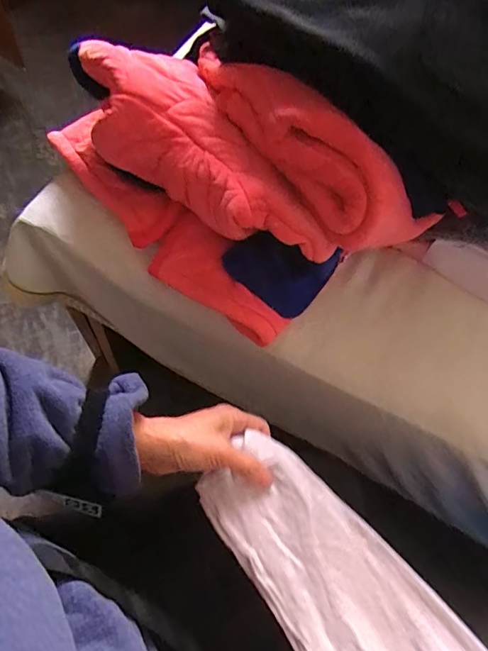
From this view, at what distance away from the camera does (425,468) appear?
57.0 centimetres

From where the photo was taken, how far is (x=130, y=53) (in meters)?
0.53

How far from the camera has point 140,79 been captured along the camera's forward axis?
48.1cm

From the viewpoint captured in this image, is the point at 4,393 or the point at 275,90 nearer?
the point at 4,393

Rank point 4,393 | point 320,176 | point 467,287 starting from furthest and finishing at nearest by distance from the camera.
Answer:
point 467,287 > point 320,176 > point 4,393

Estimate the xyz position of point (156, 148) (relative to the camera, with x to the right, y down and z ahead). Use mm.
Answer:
(-93, -189, 494)

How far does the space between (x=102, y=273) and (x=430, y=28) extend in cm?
43.4

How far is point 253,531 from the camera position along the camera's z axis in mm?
413

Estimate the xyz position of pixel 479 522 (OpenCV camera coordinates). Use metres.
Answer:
(0.302, 0.253, 0.593)

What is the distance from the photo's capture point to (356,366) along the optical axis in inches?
20.63

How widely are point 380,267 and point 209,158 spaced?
0.25 m

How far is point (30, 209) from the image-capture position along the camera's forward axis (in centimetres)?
59.5

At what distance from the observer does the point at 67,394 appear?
1.191ft

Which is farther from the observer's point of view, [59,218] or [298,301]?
[59,218]

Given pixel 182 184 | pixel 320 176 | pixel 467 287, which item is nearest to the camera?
pixel 320 176

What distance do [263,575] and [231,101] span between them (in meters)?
0.48

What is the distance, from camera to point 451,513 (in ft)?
2.00

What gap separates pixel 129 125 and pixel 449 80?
0.31m

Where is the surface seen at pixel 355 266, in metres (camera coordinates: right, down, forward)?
(0.138, -0.073, 0.575)

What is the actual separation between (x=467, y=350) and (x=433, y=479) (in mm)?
171

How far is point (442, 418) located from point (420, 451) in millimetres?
62

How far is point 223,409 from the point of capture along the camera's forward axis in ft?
1.43

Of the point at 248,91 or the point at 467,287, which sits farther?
the point at 467,287
